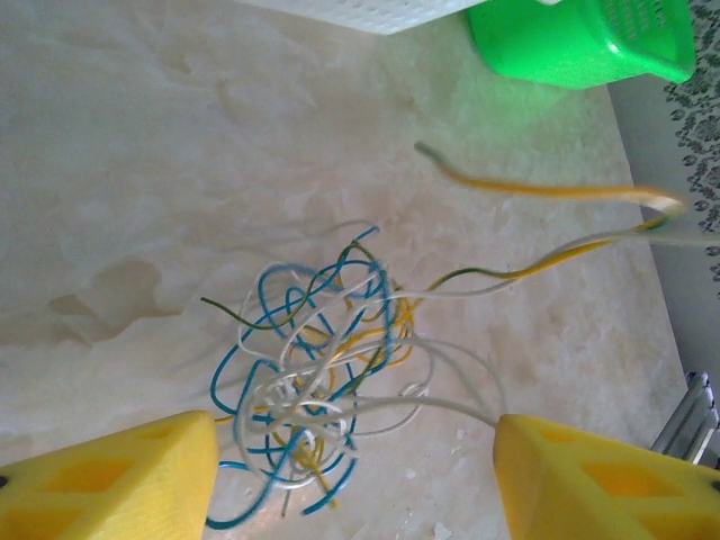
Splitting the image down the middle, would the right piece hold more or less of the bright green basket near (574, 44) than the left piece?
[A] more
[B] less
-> A
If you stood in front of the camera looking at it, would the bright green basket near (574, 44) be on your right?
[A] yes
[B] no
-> B
